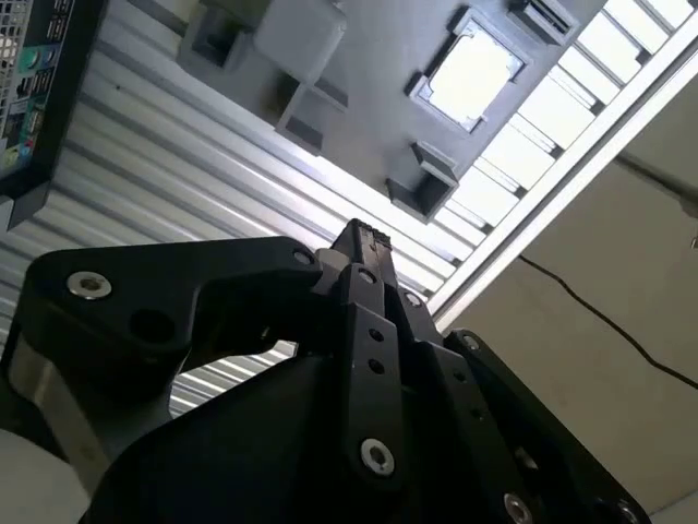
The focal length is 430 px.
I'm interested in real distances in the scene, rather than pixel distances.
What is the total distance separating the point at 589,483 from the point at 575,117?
12.04 inches

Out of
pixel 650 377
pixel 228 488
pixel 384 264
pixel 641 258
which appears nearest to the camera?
pixel 228 488

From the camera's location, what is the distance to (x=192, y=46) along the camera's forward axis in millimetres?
250

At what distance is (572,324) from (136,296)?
5.518ft

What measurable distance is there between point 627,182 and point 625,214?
0.342 ft

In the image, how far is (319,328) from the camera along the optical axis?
10.8 centimetres

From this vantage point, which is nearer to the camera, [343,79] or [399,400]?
[399,400]

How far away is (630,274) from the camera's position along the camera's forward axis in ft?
4.62

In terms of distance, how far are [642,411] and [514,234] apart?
6.206 feet

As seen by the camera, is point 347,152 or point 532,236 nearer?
point 347,152

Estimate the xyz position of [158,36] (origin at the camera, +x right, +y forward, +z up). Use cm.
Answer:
(-12.7, 28.6, 15.0)

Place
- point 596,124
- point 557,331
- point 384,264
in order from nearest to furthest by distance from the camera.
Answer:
point 384,264, point 596,124, point 557,331

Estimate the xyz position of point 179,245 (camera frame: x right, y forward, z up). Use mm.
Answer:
(-36, 92, 3)

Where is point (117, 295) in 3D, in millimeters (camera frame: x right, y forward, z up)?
(-39, 72, -6)

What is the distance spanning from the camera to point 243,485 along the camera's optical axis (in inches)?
2.31

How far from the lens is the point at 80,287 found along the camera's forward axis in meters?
0.07

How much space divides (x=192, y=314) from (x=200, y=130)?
278 mm

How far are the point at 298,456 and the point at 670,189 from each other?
0.61 meters

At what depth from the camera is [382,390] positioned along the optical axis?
7.7 centimetres

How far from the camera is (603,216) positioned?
4.256ft

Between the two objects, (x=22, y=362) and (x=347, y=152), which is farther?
(x=347, y=152)

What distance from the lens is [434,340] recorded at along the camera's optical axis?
0.11 m

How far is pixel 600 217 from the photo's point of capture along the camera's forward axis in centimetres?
130.0
